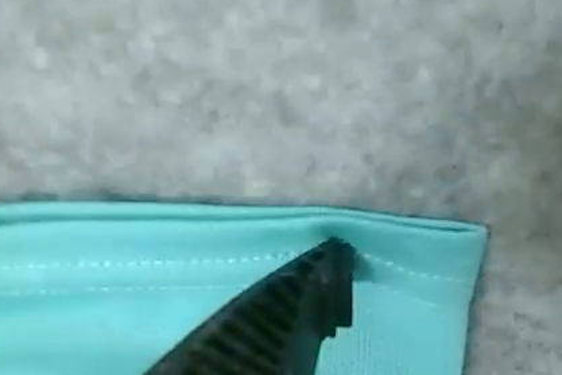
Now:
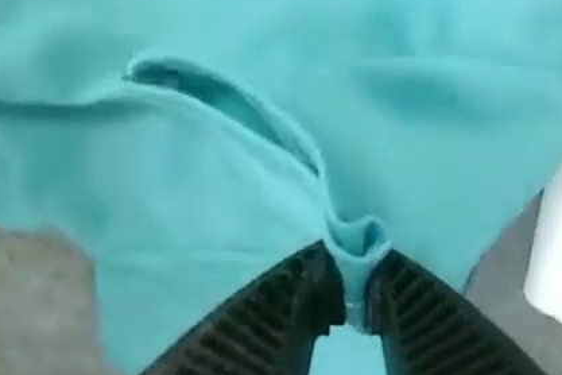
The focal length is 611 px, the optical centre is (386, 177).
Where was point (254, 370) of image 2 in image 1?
on the gripper
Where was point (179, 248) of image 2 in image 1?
out of view
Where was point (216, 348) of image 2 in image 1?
on the gripper
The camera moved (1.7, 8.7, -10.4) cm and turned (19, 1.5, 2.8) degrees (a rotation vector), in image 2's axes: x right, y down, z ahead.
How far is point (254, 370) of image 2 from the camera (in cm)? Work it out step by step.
Same point in image 1: it moves with the camera, so can't triangulate
Estimated depth: about 9.3 cm
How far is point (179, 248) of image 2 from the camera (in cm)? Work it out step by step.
Same point in image 1: out of view, so can't triangulate
Estimated depth: about 21.1 cm
